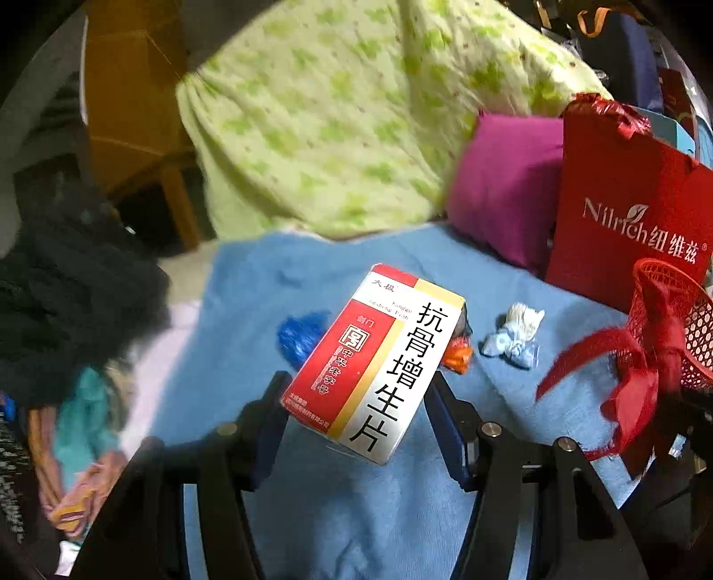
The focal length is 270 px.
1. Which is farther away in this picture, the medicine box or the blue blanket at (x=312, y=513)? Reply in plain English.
I think the blue blanket.
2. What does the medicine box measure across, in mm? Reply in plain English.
Around 46 millimeters across.
